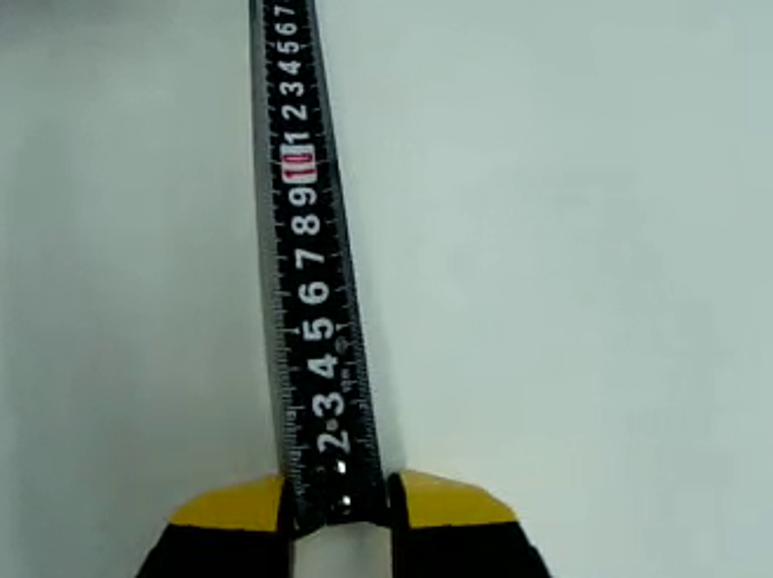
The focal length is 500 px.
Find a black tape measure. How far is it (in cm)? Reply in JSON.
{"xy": [320, 377], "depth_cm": 11.7}
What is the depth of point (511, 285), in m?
0.143
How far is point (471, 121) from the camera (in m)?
0.163
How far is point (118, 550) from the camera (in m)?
0.119
